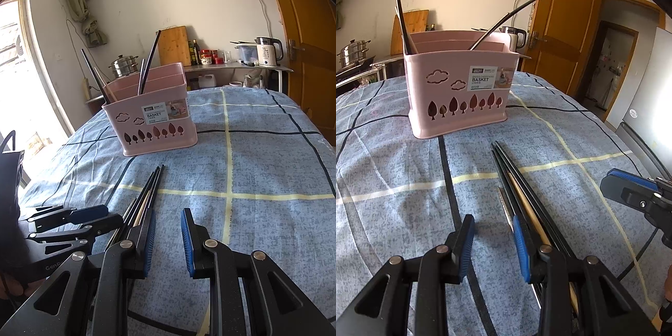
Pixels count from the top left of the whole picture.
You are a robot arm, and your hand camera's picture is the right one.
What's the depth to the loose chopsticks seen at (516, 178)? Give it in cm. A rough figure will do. 16 cm.
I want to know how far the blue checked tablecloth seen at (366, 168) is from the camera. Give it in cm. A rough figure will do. 13 cm.
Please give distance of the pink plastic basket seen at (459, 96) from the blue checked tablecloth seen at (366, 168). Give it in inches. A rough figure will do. 6 in.
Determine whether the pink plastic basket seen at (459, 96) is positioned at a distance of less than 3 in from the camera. No.
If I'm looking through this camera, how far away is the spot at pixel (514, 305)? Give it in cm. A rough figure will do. 8 cm.
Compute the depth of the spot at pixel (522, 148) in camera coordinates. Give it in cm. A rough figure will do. 20 cm.
